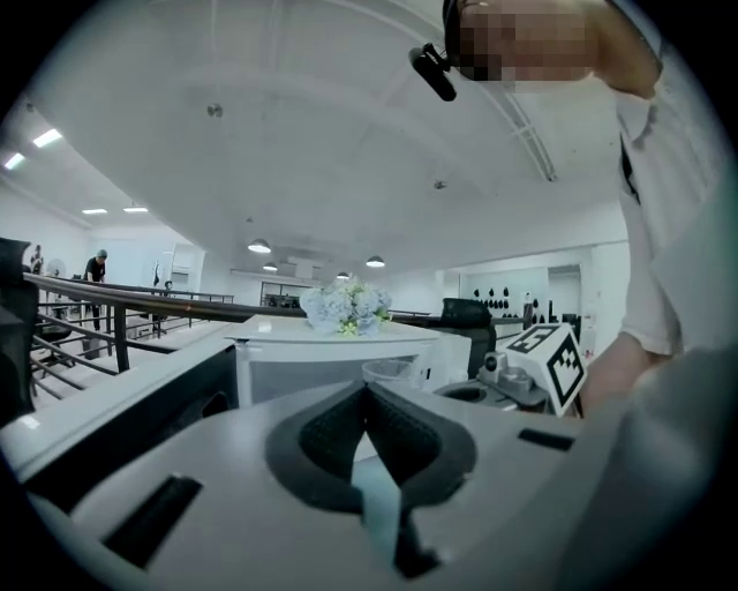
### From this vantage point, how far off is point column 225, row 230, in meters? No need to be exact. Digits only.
4.3

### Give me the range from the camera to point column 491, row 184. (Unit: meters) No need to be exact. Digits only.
2.8

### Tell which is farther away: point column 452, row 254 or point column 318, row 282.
point column 318, row 282

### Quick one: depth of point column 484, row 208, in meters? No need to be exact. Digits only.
3.3

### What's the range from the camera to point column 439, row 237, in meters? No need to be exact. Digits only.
4.4

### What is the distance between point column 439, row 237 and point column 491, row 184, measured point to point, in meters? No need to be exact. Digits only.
1.9

